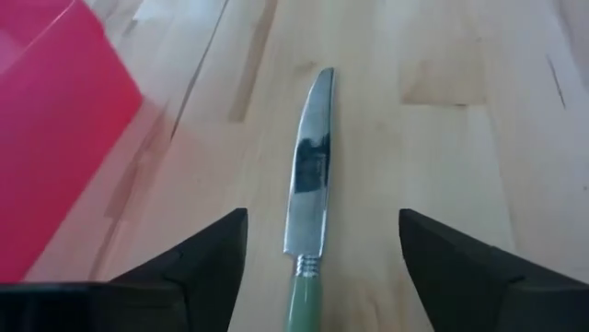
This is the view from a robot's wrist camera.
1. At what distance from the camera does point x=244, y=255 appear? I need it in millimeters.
99
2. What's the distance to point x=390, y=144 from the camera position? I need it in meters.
0.152
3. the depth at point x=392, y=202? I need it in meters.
0.137
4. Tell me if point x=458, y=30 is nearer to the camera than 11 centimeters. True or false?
False
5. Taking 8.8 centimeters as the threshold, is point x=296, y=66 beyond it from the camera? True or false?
True
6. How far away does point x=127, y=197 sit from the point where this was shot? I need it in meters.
0.164
